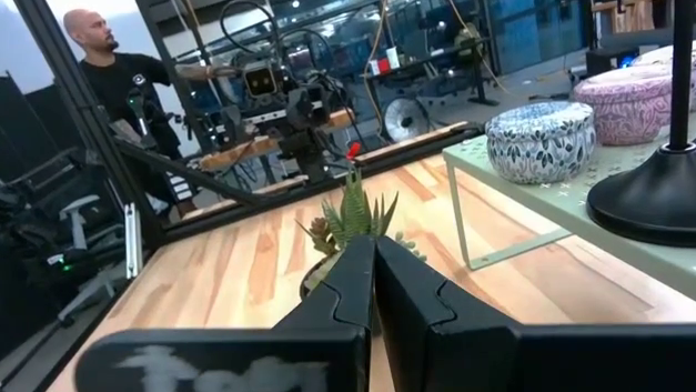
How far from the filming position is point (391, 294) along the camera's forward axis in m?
0.084

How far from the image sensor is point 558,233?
0.398 m

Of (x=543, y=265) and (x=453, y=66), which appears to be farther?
(x=453, y=66)

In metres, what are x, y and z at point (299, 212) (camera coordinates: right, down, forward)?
(-0.093, 0.032, 0.690)

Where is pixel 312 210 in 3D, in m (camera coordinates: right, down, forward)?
(-0.067, 0.027, 0.683)

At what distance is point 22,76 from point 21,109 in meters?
0.328

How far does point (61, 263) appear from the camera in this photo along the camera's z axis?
29.67 inches

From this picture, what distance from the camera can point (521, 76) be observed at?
4.087 meters

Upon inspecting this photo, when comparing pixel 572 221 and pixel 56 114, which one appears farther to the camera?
pixel 56 114

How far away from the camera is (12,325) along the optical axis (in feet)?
7.051

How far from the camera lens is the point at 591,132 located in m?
0.213

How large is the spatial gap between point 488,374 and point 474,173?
0.882ft

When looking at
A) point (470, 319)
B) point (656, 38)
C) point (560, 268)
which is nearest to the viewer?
point (470, 319)

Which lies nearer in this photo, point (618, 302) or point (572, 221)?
point (572, 221)

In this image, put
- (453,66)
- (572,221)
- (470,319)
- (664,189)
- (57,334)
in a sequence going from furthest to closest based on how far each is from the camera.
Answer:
(453,66) → (57,334) → (572,221) → (664,189) → (470,319)

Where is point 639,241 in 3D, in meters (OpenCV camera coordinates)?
(0.124, 0.019, 0.154)

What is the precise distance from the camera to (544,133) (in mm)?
208

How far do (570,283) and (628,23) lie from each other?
387.0 centimetres

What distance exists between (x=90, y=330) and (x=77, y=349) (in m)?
0.040

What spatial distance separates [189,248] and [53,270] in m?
0.322

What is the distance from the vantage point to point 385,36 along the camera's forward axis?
3778 millimetres

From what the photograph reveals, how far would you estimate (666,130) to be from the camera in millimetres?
229

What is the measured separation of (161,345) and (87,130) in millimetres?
790
